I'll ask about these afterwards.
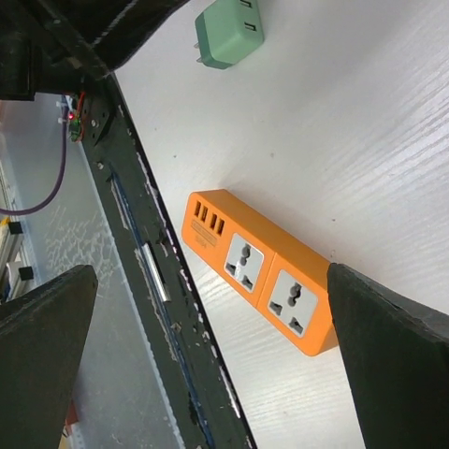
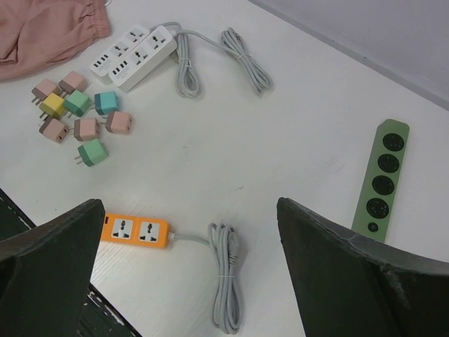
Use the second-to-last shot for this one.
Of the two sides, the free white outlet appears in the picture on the right.
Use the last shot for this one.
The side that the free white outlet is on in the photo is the left.
